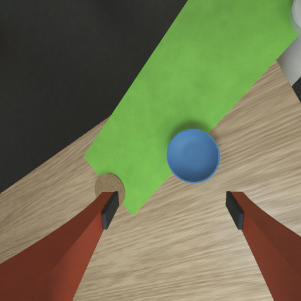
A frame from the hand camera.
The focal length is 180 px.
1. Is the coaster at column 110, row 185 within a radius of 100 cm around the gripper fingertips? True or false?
True
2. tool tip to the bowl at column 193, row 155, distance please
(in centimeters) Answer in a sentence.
The bowl at column 193, row 155 sits 26.8 cm from the gripper's fingertips.
